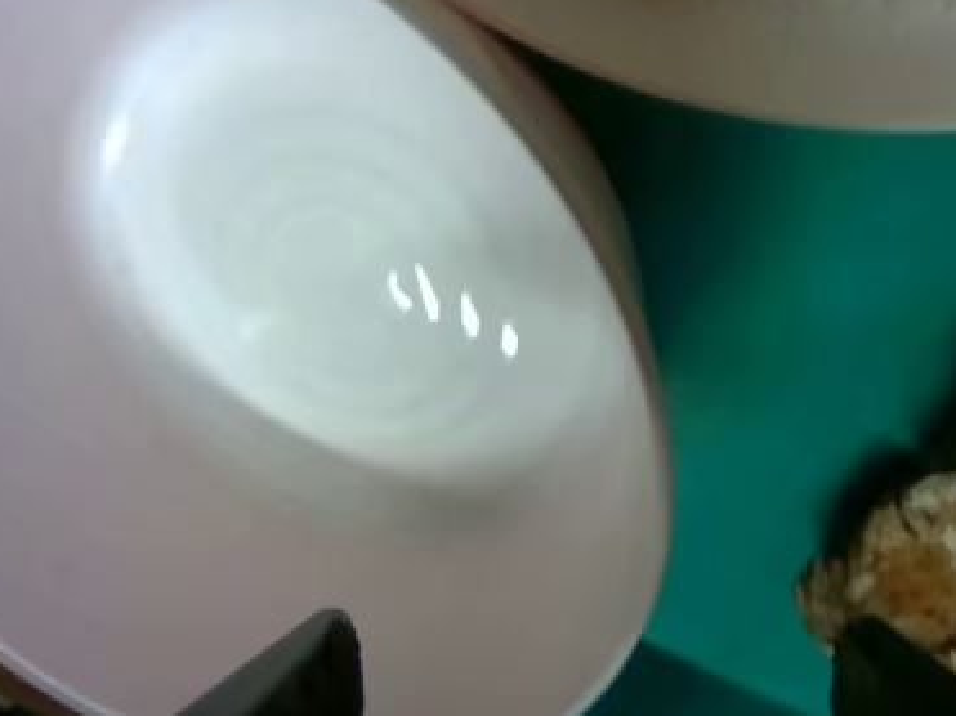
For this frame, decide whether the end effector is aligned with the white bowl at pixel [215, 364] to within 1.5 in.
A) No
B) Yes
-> A) No
